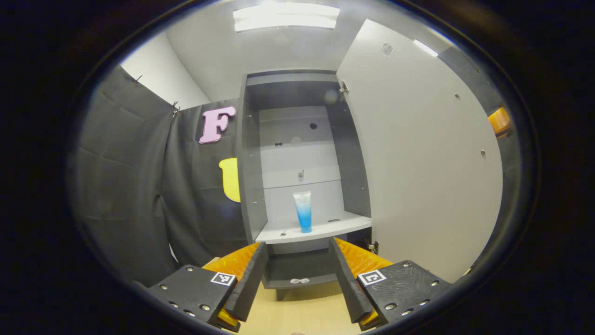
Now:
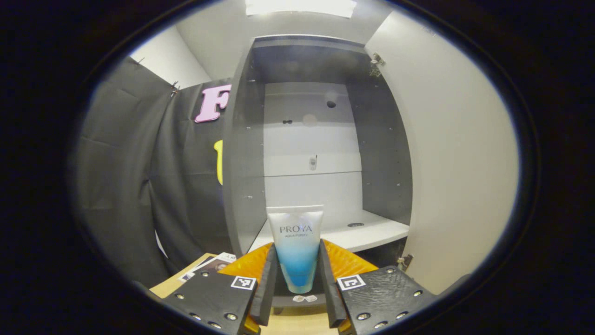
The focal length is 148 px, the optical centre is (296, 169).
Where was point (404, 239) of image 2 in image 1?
[369, 229]
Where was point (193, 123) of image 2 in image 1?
[198, 143]
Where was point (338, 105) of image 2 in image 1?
[319, 126]
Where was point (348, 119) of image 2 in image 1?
[328, 137]
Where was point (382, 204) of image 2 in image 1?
[356, 204]
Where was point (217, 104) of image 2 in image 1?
[218, 126]
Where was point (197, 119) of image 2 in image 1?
[201, 140]
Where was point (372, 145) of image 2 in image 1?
[345, 159]
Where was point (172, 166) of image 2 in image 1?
[182, 182]
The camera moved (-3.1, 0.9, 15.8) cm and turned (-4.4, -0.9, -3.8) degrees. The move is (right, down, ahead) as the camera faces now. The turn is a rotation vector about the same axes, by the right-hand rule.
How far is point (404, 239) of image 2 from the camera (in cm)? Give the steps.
Same point in image 1: (369, 229)
Lens distortion: too large to triangulate
Depth by eye ~ 25.6 cm
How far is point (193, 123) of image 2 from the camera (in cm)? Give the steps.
Same point in image 1: (198, 143)
Lens distortion: too large to triangulate
Depth by eye ~ 76.6 cm
